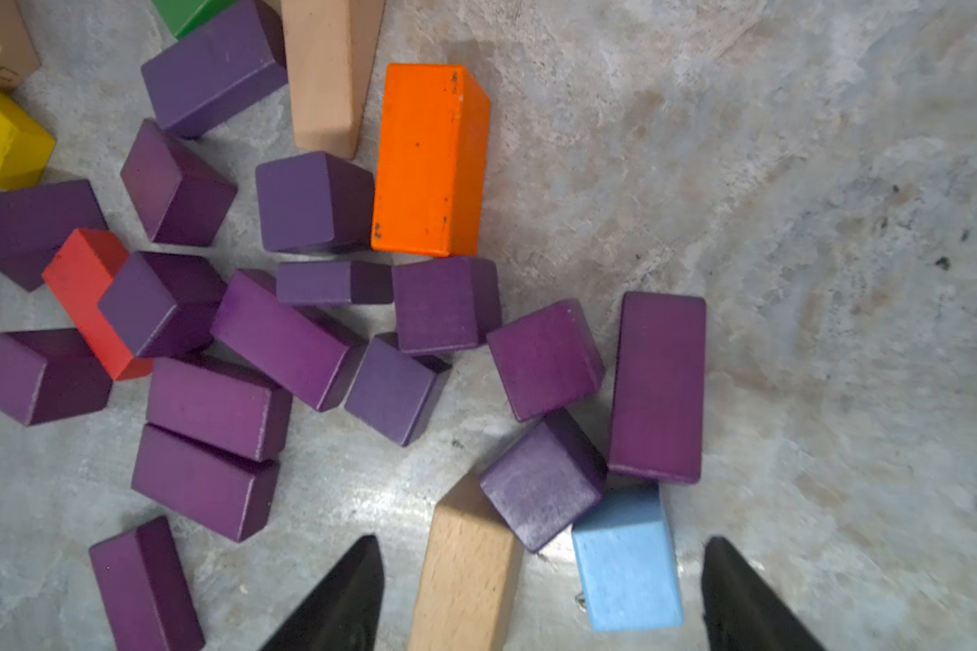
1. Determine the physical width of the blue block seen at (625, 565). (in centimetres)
About 3.3 cm.
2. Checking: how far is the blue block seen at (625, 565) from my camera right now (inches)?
About 6.1 in.
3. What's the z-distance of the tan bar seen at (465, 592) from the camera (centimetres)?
About 16.6 cm.
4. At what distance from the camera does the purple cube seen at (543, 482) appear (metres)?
About 0.160 m.
